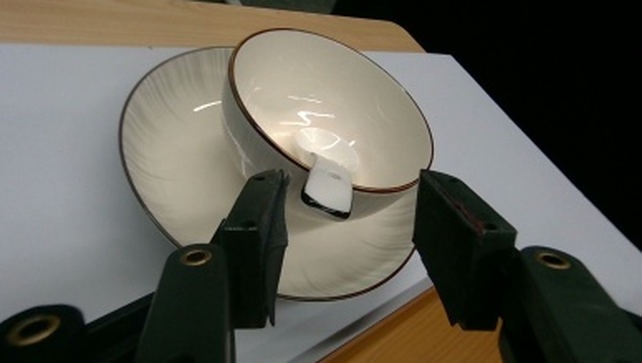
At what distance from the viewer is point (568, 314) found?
0.055m

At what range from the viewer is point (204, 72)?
0.267 meters

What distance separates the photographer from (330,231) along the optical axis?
0.240 metres

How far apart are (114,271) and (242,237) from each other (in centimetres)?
17.9

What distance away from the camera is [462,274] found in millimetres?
79

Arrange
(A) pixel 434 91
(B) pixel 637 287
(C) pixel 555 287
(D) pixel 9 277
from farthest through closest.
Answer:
1. (A) pixel 434 91
2. (B) pixel 637 287
3. (D) pixel 9 277
4. (C) pixel 555 287

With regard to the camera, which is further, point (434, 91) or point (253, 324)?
point (434, 91)

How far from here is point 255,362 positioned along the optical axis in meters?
0.197

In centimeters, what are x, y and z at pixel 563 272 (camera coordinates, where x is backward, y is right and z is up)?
(-6.5, 4.4, -1.6)

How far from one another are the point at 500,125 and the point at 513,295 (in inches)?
15.92

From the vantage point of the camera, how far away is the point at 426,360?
22.1 centimetres

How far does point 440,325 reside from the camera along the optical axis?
0.782ft

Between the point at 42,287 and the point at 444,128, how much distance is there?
37.1cm

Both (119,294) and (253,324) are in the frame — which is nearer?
(253,324)

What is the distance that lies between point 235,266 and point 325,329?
0.162m

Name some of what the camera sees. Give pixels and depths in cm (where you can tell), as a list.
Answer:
- bowl [330, 108]: 25.5 cm
- white spoon handle [326, 186]

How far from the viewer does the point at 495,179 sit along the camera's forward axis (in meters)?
0.356

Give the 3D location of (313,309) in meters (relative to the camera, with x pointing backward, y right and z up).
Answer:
(-0.225, -0.005, -0.080)
